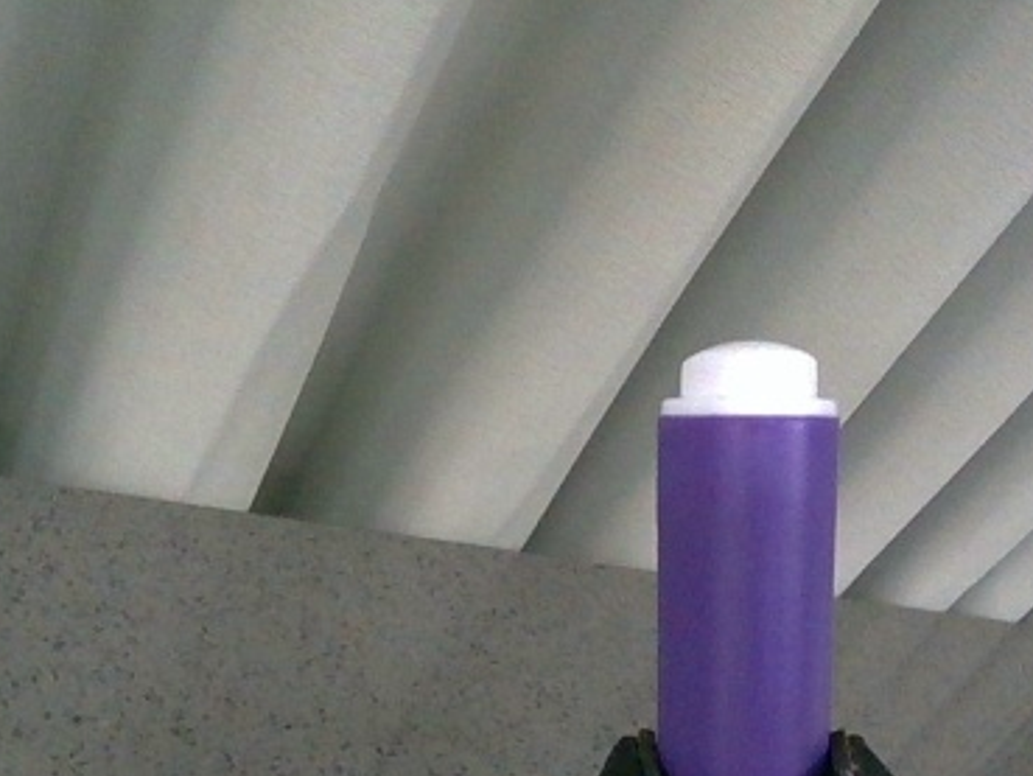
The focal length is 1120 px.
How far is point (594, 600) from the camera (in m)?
0.51
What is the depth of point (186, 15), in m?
0.32
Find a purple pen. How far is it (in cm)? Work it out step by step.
Location: (748, 444)
Edges: (663, 771), (820, 772)
Size in the image = sqrt((820 - 663)^2 + (772 - 771)^2) = 157 px
Physical size ≈ 1.3 cm
Distance = focal length * physical size / size in the image = 1120 * 1.3 / 157 = 9.3 cm
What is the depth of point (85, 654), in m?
0.34
